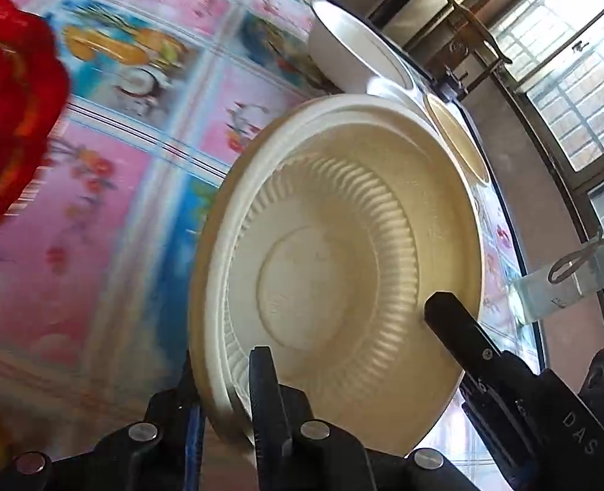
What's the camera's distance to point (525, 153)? Roughly 1.422 m
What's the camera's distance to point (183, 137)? Roughly 0.213 m
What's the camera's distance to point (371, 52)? Roughly 0.428 m
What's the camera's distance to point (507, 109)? Roughly 1.519 m
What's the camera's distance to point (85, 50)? Roughly 0.196 m
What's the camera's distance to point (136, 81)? Roughly 0.212 m
